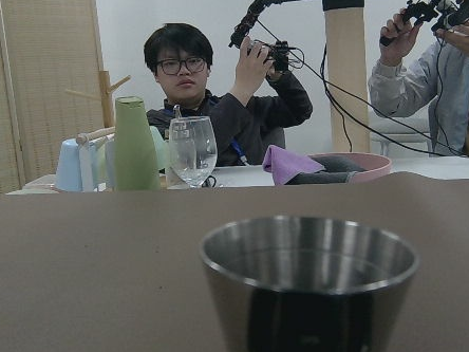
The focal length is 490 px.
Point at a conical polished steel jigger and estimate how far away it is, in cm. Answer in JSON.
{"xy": [285, 343], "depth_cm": 15.9}
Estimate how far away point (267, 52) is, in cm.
130.7
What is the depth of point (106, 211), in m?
0.61
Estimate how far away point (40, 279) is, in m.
0.41
